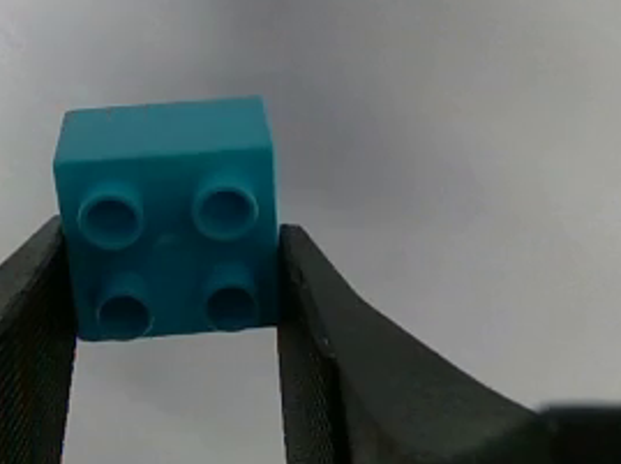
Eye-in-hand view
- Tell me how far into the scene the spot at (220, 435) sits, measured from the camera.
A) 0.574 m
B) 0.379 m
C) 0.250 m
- C)
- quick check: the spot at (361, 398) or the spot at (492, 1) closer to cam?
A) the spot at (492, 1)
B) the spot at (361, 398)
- B)
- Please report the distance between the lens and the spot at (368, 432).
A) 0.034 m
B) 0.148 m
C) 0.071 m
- C)
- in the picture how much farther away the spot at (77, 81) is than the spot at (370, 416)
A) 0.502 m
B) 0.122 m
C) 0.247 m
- B)
